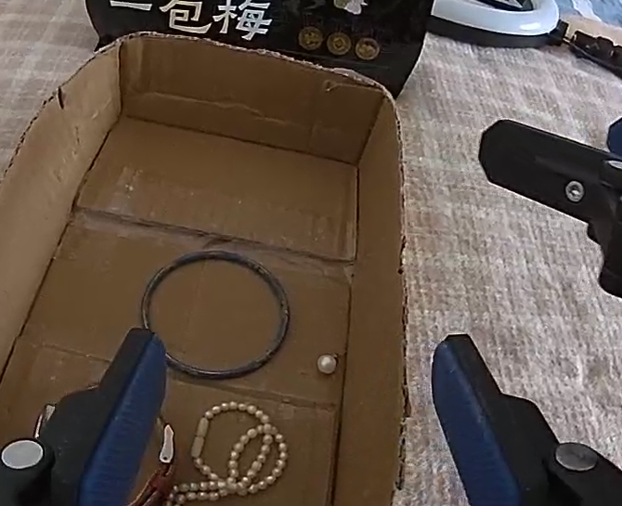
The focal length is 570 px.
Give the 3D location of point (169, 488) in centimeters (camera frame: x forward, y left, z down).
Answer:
(20.9, 5.5, 9.5)

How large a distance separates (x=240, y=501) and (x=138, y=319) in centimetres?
9.7

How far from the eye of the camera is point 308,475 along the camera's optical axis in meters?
0.23

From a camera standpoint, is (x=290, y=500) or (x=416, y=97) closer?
(x=290, y=500)

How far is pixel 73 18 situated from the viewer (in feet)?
1.30

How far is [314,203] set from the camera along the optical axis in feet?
1.05

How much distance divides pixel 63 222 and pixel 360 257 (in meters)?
0.15

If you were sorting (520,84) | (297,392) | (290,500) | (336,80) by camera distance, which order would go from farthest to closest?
1. (520,84)
2. (336,80)
3. (297,392)
4. (290,500)

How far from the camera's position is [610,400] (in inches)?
11.15

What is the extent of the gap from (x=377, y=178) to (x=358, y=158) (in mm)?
46

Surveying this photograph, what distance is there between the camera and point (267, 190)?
1.044ft

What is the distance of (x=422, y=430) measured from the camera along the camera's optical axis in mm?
257

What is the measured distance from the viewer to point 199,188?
30.9 centimetres

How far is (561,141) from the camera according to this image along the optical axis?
0.14 meters

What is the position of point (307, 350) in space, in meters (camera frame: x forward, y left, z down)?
(0.267, 0.001, 0.046)

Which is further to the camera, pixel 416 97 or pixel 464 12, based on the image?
pixel 464 12

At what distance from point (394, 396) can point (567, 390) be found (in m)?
0.14

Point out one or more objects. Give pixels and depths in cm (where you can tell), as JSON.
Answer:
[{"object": "pearl necklace", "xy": [238, 481]}, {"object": "dark bangle", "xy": [216, 314]}, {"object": "open cardboard box", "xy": [391, 216], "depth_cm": 26.0}, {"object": "black snack bag", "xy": [265, 3], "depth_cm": 35.1}, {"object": "single pearl", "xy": [326, 365], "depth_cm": 26.2}]
